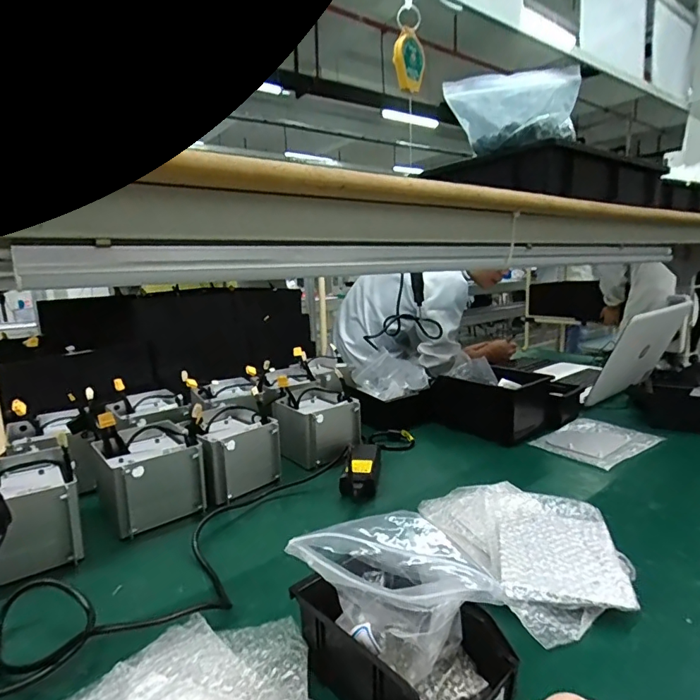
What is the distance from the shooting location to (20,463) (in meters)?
0.66

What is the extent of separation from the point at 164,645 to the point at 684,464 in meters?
0.84

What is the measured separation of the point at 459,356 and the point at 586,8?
99.2 centimetres

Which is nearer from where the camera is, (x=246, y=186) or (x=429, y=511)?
(x=246, y=186)

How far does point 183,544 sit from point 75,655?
18.5cm

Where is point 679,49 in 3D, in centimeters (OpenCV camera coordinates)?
(96.0, -87.7, 132.9)

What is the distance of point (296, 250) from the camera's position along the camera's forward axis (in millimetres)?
421

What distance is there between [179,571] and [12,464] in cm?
30.9

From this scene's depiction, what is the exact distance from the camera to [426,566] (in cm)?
35.5

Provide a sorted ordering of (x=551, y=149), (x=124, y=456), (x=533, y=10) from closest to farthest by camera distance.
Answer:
(x=551, y=149)
(x=124, y=456)
(x=533, y=10)

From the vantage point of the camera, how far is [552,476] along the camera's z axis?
807 mm

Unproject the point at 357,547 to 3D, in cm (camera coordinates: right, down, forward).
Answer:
(0.6, 15.3, 35.3)

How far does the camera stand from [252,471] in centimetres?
74.4

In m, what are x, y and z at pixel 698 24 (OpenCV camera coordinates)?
(0.936, -0.875, 1.225)

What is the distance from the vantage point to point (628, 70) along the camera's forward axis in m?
1.17

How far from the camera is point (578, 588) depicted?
1.555 feet

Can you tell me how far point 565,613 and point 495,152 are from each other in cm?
60.4

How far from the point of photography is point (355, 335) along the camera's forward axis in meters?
1.50

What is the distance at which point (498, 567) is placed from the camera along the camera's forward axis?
507 mm

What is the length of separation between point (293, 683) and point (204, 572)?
0.735ft

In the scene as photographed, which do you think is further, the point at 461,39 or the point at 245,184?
the point at 461,39

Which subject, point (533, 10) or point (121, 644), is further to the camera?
point (533, 10)

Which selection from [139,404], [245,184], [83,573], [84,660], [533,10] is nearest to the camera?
[245,184]
